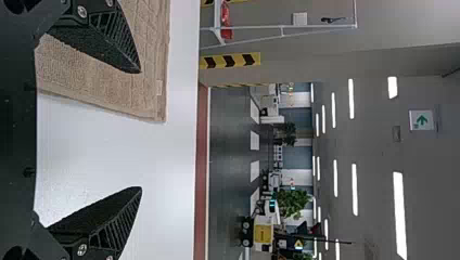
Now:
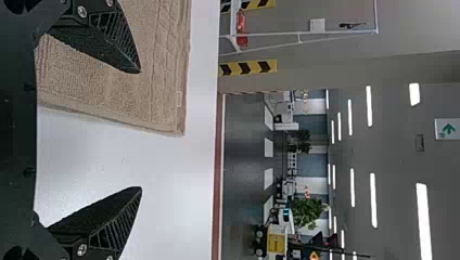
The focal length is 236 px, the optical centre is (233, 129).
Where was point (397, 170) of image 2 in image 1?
[376, 160]
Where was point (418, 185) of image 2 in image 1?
[394, 174]
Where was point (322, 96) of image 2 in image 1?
[307, 90]
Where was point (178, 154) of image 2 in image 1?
[159, 140]
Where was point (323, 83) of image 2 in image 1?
[307, 76]
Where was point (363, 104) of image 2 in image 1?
[346, 97]
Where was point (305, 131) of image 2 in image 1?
[290, 124]
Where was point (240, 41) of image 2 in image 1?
[224, 34]
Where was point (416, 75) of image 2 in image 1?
[392, 68]
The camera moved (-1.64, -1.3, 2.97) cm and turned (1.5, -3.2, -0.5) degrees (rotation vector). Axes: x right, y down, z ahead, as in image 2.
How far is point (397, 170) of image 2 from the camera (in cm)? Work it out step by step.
In image 1: (376, 160)
Lens distortion: small
Corrected for the turn = (376, 160) rotated by (-1.5, 3.2, 0.5) degrees = (395, 169)
Shift in x = 395 - 397 = -2 px, too small to triangulate
Depth by eye ≈ 429.9 cm
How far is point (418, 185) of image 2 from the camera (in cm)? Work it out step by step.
In image 1: (394, 174)
Lens distortion: small
Corrected for the turn = (394, 174) rotated by (-1.5, 3.2, 0.5) degrees = (415, 184)
Shift in x = 415 - 418 = -3 px, too small to triangulate
Depth by eye ≈ 345.0 cm
